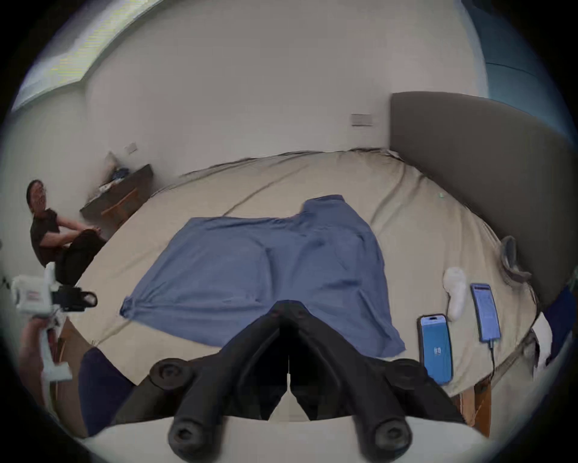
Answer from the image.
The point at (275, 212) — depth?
Approx. 0.606 m

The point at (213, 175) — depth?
Approx. 1.126 m

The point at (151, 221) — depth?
Approx. 0.739 m

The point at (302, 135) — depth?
Approx. 1.188 m

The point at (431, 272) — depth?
Approx. 0.322 m

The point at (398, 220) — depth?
Approx. 0.481 m

